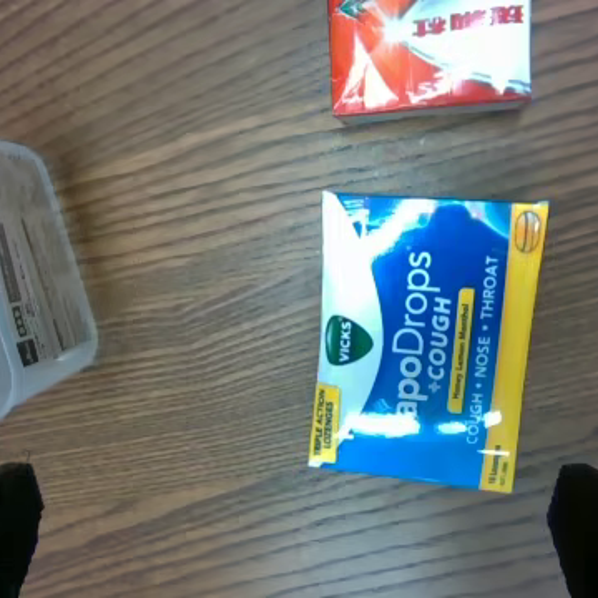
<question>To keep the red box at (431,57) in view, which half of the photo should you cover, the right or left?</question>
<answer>Left</answer>
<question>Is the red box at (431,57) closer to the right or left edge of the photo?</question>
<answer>Right</answer>
